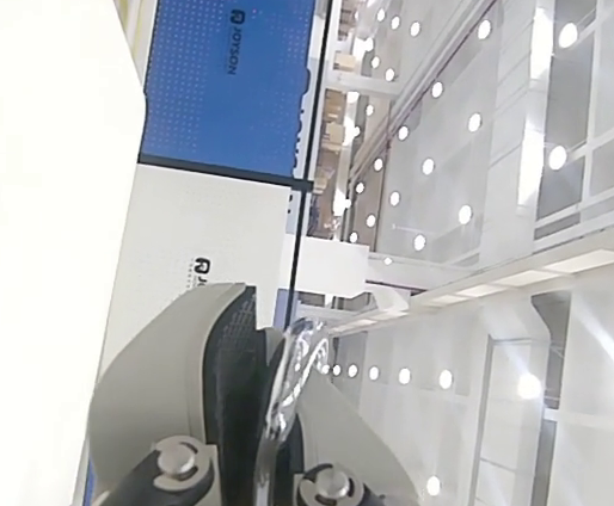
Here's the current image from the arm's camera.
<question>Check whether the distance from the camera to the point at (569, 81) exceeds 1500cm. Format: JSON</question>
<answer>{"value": false}</answer>
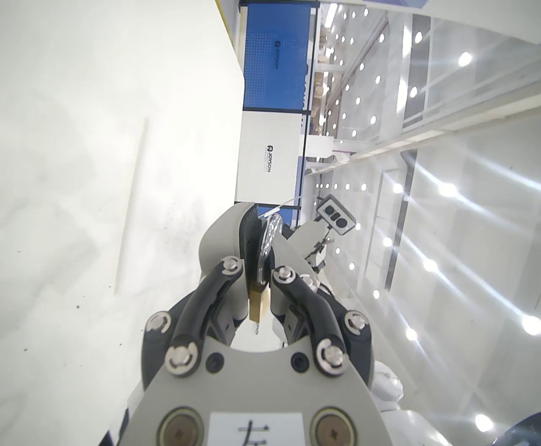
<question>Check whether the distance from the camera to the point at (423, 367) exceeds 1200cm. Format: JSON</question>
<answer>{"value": false}</answer>
